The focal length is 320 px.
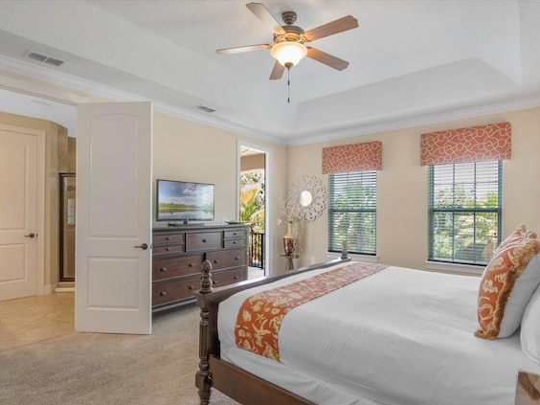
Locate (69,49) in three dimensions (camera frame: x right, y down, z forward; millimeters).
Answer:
(-1726, -1320, 2782)

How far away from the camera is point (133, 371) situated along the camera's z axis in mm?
2471

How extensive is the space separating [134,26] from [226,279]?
10.0 feet

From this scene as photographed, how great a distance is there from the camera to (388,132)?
483 centimetres

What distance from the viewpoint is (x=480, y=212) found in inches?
161

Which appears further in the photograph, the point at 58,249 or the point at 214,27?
the point at 58,249

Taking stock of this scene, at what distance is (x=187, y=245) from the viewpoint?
3812 mm

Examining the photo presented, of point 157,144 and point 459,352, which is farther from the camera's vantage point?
point 157,144

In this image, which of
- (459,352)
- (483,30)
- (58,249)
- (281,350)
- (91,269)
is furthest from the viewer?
(58,249)

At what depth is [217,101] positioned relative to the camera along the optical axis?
401 cm

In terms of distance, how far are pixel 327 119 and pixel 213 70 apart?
192 centimetres

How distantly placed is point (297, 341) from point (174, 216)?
287 cm

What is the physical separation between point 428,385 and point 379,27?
9.48 ft

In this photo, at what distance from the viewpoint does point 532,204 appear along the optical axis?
372cm

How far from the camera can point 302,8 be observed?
268cm

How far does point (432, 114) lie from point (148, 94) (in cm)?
370

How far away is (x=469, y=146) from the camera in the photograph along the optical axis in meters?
4.06

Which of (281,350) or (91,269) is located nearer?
(281,350)

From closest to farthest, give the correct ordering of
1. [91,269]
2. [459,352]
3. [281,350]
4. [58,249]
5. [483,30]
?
[459,352] < [281,350] < [483,30] < [91,269] < [58,249]

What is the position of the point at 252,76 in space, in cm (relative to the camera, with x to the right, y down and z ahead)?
(-22, -160, 403)

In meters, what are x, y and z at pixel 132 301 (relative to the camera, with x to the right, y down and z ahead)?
(-1.38, 0.99, 3.24)

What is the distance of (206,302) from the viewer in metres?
2.03

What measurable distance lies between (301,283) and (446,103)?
312 centimetres
